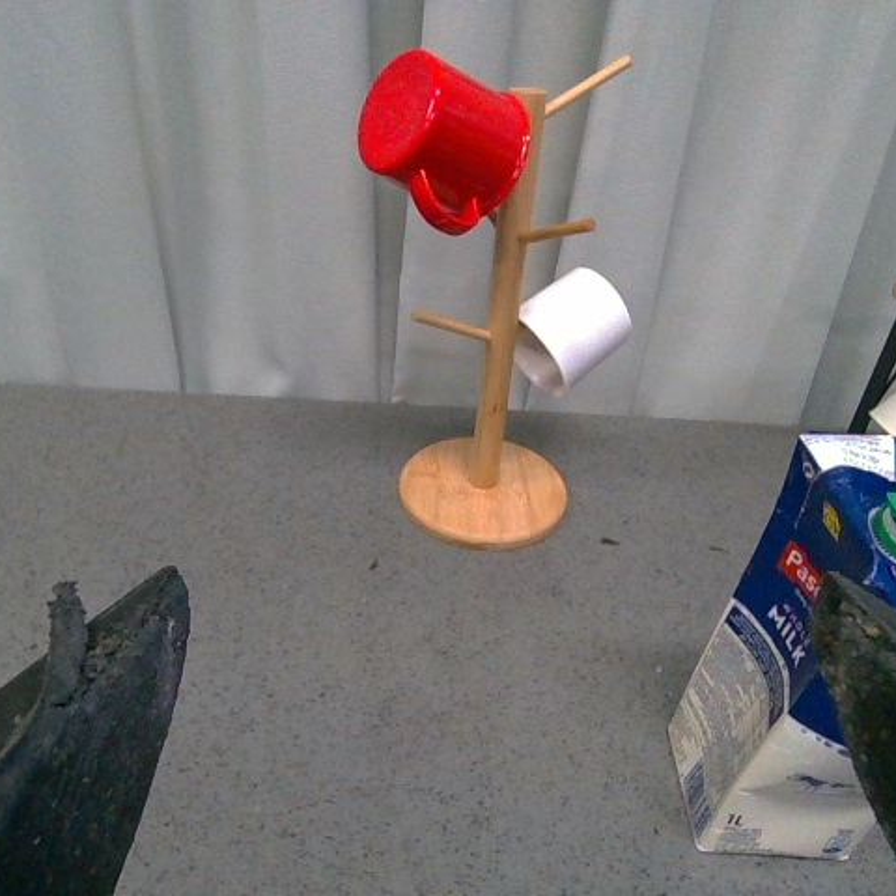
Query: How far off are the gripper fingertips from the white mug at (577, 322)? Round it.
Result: Approx. 16 inches
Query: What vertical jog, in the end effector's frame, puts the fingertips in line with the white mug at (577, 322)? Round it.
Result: 4 inches down
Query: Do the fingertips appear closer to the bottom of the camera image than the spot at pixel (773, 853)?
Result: No
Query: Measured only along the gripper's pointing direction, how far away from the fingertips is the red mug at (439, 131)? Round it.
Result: Approx. 13 inches
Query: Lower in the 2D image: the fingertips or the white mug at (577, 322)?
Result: The fingertips
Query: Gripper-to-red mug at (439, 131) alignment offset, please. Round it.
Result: 0 inches left, 1 inch up
